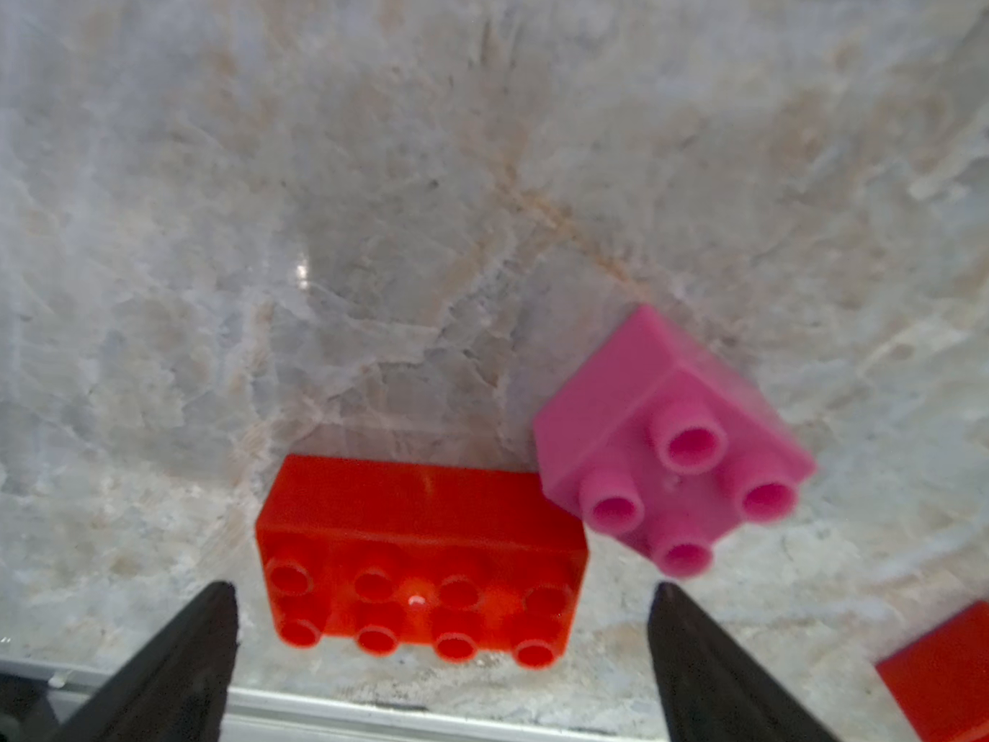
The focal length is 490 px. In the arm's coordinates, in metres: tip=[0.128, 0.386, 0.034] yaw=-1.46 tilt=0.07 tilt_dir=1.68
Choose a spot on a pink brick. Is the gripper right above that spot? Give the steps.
Pink brick: at (670, 455)
Where the gripper would land: (454, 603)
Gap right in the picture ≈ 0.033 m
Gap up in the picture ≈ 0.039 m
Picture right, in the arm's axes = (cos(yaw), sin(yaw)) = (cos(-1.46), sin(-1.46)) = (0.111, -0.994)
Picture up, in the arm's axes = (-sin(yaw), cos(yaw)) = (0.994, 0.111)
Move = gap right × picture right + gap up × picture up = 0.033 × (0.111, -0.994) + 0.039 × (0.994, 0.111) = (0.042, -0.028) m
Goal = tip + move = (0.128, 0.386) + (0.042, -0.028) = (0.170, 0.358) m
Distance to move = √(0.042² + (-0.028)²) = 0.050 m
Lined up (within 0.02 m)? 0.050 ≥ 0.02, so no
